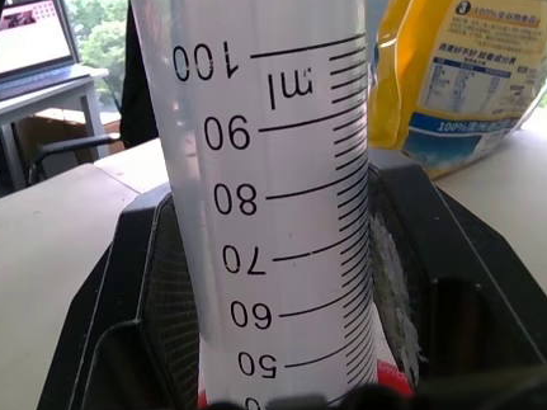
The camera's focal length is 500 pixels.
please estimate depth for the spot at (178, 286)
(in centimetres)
About 7.9 cm.
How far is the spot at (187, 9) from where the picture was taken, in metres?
0.064 m, roughly.
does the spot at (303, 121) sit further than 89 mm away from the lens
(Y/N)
N
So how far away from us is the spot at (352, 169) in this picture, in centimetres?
Looks like 7.7 cm.
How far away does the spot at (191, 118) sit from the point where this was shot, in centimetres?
It's 7.0 cm away.
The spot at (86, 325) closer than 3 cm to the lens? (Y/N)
N
